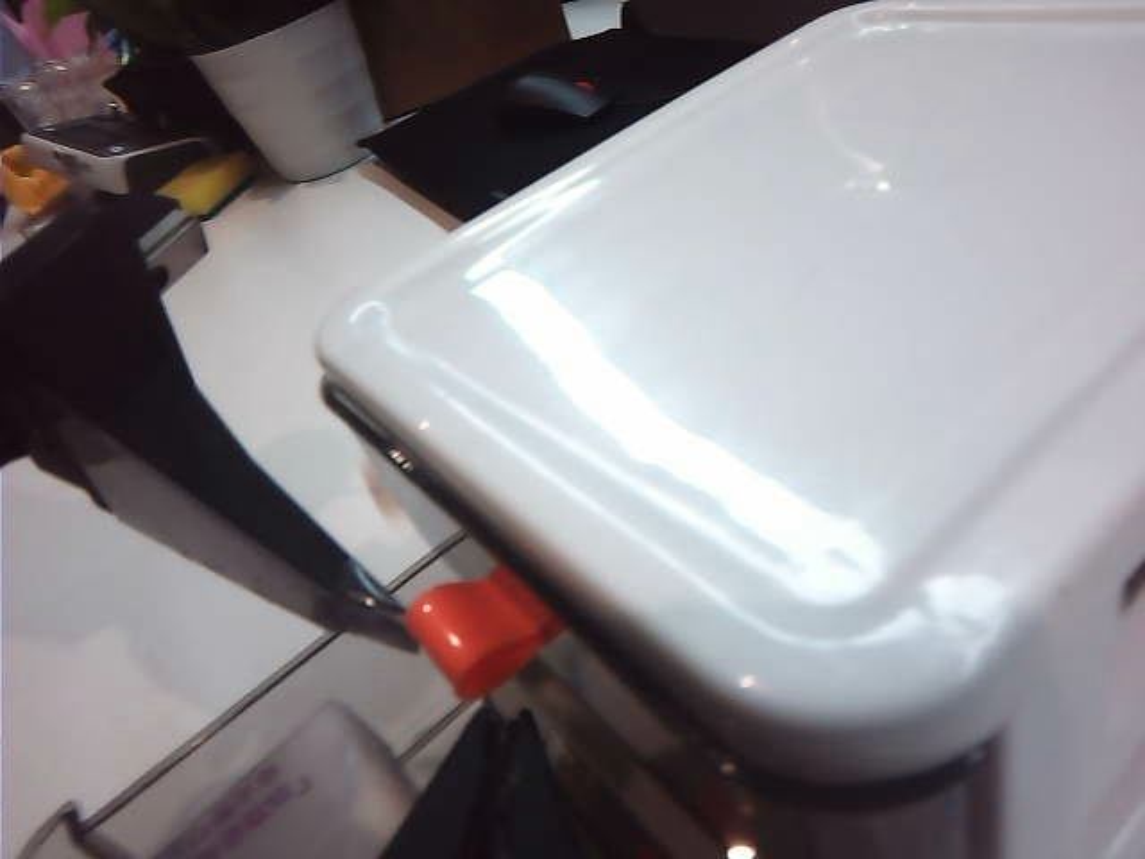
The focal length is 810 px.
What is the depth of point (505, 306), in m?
0.14
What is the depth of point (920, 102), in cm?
15.5
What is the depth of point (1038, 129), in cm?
13.5
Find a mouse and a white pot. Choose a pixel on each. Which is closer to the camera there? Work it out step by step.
Mouse: pixel (539, 97), depth ~ 62.8 cm
White pot: pixel (296, 88), depth ~ 75.0 cm
Comparison: 62.8 < 75.0
Answer: mouse
